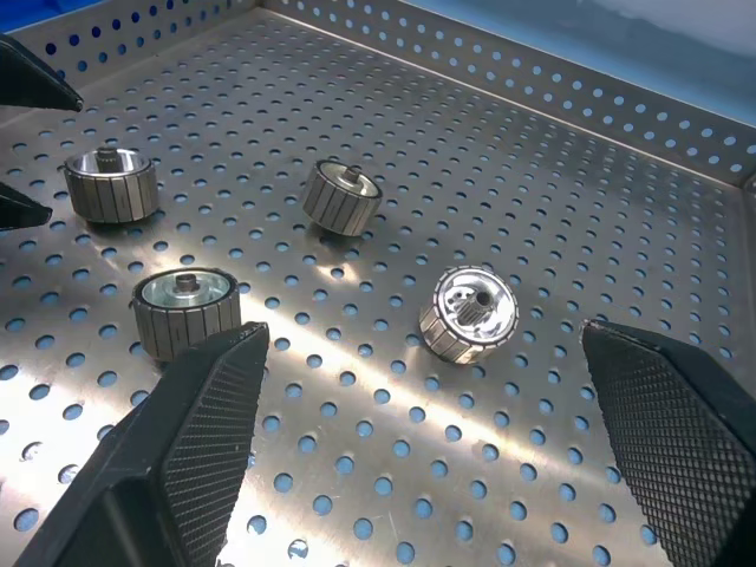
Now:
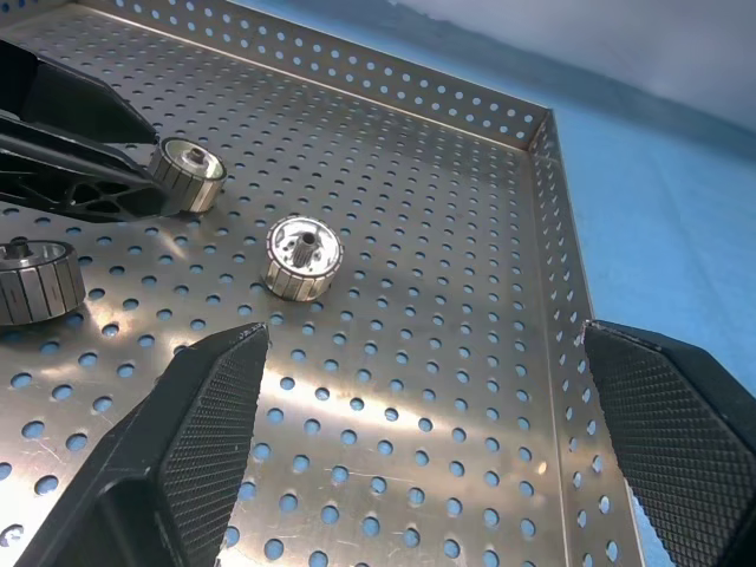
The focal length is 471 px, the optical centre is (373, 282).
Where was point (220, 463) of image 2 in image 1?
on the gripper
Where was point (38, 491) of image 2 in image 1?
hidden
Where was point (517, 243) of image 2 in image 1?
[727, 314]
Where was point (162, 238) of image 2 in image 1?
[318, 268]
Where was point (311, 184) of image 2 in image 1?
[478, 216]
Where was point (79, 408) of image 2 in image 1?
hidden
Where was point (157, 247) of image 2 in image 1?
[314, 279]
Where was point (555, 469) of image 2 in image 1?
out of view
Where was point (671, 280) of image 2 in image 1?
out of view
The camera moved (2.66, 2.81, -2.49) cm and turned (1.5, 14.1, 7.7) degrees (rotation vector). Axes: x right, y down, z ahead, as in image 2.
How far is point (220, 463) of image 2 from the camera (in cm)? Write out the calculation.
Match in image 1: it moves with the camera, so can't triangulate
Depth ≈ 7.6 cm
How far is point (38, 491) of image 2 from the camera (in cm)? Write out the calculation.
Match in image 1: hidden, so can't triangulate
Depth ≈ 14.7 cm
